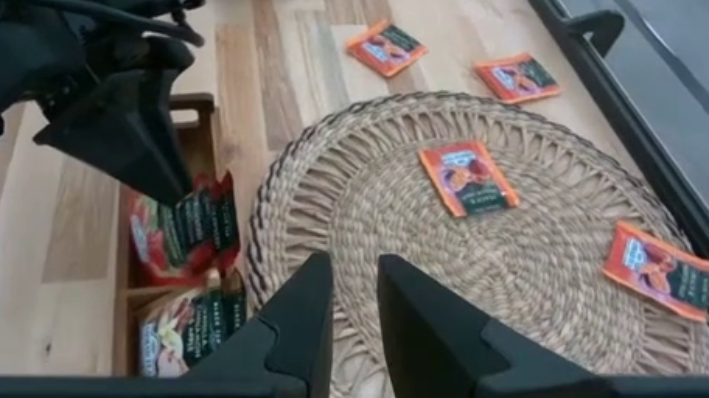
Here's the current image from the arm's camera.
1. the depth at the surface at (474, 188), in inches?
18.0
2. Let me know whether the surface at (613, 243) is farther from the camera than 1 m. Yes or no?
no
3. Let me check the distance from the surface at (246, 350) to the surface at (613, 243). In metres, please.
0.447
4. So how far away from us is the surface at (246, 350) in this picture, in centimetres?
6.4
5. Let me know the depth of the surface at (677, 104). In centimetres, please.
209.5
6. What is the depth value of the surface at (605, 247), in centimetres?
44.8
